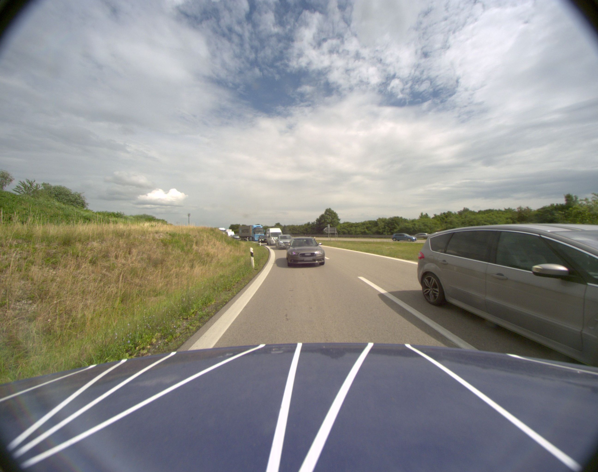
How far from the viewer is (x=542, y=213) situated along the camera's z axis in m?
44.6

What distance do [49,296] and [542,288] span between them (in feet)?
30.5

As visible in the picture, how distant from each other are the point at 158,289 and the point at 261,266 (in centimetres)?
507

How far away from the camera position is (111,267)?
24.2 feet

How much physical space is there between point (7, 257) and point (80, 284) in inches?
65.2

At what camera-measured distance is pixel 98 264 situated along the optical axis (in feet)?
23.2

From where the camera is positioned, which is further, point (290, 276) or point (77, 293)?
point (290, 276)

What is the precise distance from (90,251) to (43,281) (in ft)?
7.52

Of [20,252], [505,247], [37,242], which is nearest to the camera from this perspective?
[505,247]

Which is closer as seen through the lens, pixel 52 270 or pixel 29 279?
pixel 29 279

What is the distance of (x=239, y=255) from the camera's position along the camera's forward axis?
20572 mm

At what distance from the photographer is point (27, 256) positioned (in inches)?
229

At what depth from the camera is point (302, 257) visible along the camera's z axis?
9.86 meters

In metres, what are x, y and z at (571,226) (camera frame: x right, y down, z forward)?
(13.23, -0.57, 10.26)

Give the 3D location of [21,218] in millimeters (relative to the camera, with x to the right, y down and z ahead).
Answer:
(-14800, -1060, 11163)

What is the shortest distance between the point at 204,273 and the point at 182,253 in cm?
229

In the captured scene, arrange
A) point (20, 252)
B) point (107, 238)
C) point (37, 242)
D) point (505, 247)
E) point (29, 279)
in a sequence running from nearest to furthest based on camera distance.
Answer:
point (505, 247) < point (29, 279) < point (20, 252) < point (37, 242) < point (107, 238)

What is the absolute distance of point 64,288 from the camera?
5492 millimetres

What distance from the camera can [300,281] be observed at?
758 cm

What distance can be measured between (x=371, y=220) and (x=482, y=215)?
102 ft

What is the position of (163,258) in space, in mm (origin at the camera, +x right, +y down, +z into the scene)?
(-6535, 974, 10064)

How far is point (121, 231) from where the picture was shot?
11.2 m

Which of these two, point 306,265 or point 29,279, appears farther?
point 306,265
